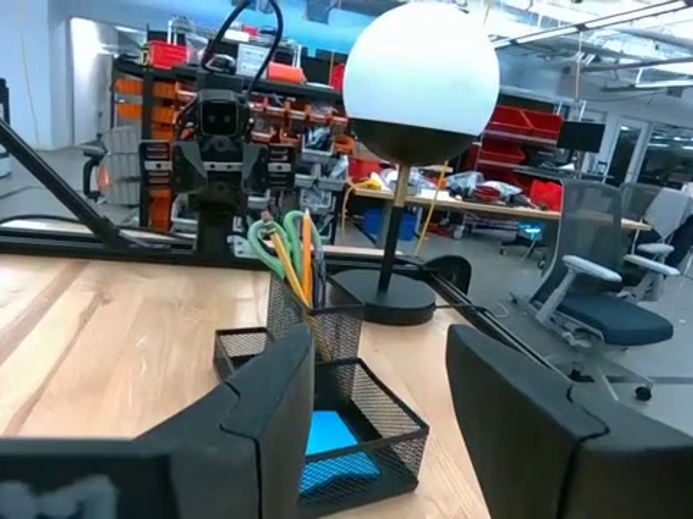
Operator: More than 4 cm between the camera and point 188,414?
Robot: yes
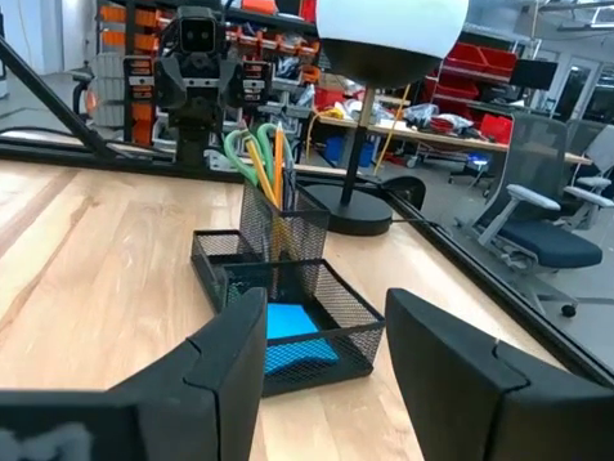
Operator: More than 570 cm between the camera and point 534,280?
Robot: no
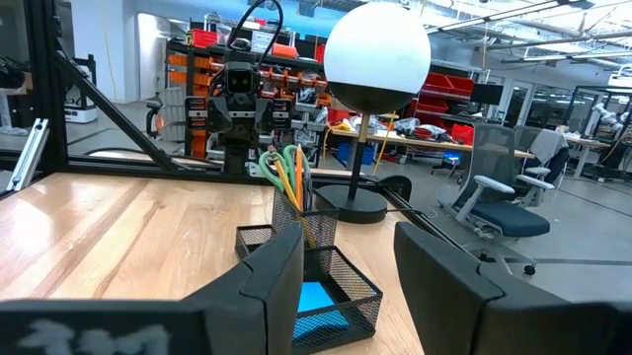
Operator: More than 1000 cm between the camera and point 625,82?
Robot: no
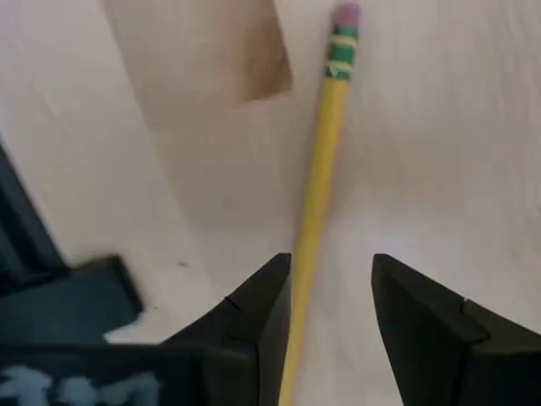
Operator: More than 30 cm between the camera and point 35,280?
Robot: no
